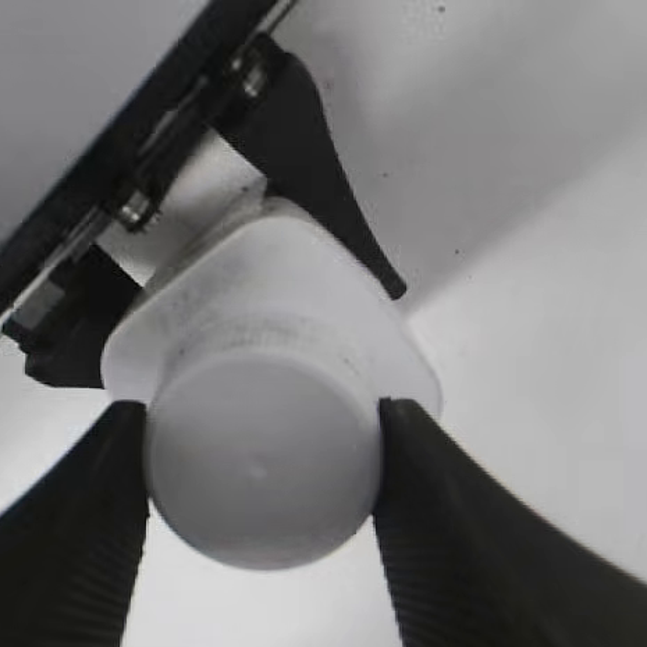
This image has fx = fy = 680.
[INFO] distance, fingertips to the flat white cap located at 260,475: 1.7 centimetres
